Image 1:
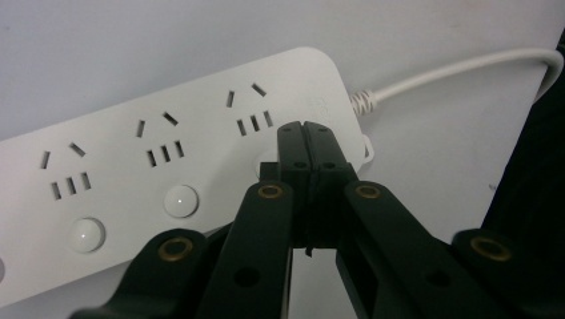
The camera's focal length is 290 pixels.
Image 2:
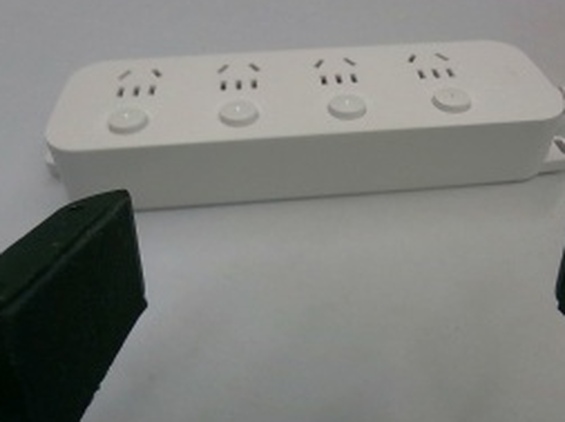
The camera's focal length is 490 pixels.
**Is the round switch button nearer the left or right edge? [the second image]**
Right.

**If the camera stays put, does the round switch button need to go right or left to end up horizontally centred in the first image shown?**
Right.

